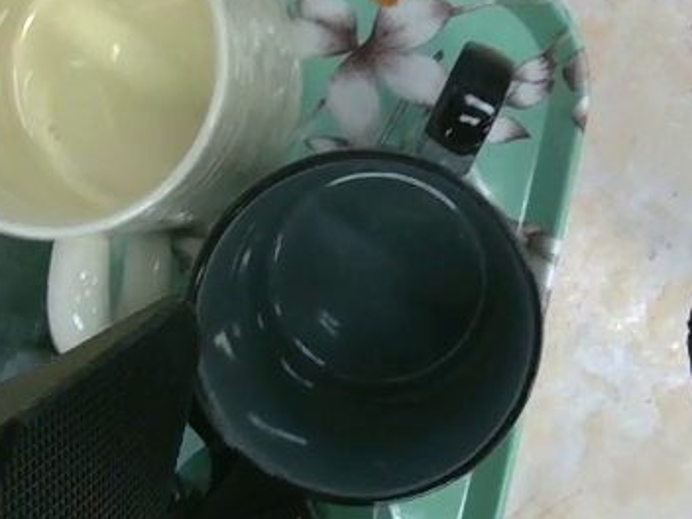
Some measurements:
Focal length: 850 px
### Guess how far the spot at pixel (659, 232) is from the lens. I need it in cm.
29.1 cm

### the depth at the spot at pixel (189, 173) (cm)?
21.6 cm

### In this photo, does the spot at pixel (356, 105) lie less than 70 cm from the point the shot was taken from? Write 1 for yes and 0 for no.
1

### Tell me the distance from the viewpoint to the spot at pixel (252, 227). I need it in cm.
21.3 cm

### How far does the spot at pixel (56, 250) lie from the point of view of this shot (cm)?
23.3 cm

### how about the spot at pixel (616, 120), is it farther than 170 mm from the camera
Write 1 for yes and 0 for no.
1

